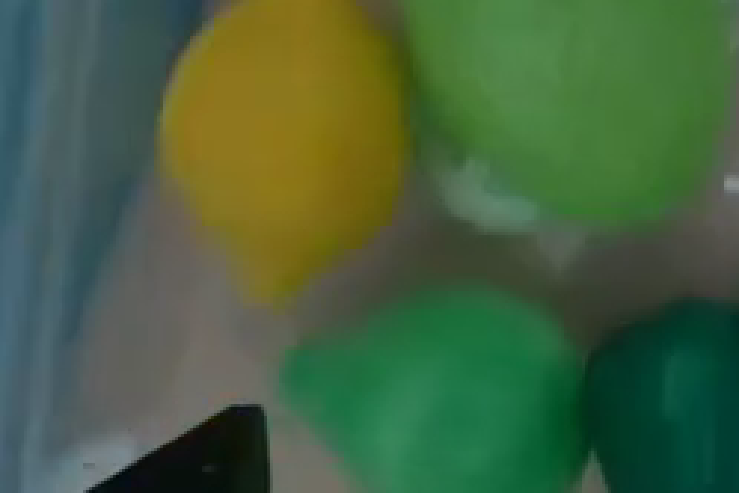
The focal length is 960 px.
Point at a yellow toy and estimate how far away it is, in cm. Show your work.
Pixel: (283, 123)
Edges: (211, 18), (370, 237)
Size in the image = √((370 − 211)² + (237 − 18)²) = 271 px
True size ≈ 4.4 cm
Depth = focal length × true size ÷ size in the image = 960 × 4.4 ÷ 271 = 15.6 cm
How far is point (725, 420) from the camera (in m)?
0.159
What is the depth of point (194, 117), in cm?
15.4
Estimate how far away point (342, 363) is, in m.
0.176
